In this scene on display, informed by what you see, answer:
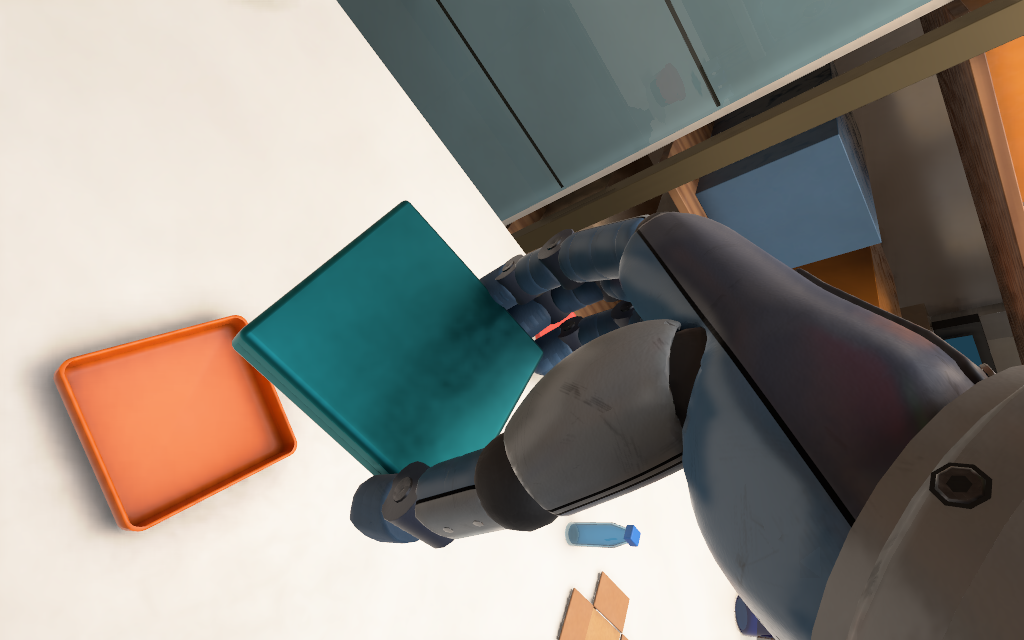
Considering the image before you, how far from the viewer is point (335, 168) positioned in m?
0.590

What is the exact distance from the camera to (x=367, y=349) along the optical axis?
13.4cm

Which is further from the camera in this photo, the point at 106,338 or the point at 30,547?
the point at 106,338

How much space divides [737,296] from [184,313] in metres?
0.478

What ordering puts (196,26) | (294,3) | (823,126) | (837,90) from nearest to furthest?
(196,26)
(294,3)
(837,90)
(823,126)

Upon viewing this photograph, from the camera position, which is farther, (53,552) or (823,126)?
(823,126)

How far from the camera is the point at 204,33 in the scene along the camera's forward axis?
20.25 inches

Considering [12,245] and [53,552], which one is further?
[12,245]

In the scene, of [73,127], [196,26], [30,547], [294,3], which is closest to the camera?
[30,547]

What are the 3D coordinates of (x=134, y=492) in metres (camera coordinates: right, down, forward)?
(-0.280, 0.128, 0.382)

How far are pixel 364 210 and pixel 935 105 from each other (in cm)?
185.9

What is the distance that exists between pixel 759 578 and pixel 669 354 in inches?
1.24

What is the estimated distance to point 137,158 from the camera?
44.2cm

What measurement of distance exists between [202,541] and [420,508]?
1.319 feet

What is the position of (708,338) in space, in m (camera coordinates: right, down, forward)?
(0.029, 0.003, 0.077)

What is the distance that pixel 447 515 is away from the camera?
102mm

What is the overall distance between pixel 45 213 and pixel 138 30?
0.201 m

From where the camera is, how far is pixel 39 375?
36.3 centimetres

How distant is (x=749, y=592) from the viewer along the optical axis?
63 mm

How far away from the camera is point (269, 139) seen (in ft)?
1.765

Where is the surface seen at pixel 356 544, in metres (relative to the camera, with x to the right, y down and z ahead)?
(-0.151, 0.218, 0.500)

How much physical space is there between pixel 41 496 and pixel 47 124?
0.919 ft

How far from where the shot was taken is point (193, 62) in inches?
19.64
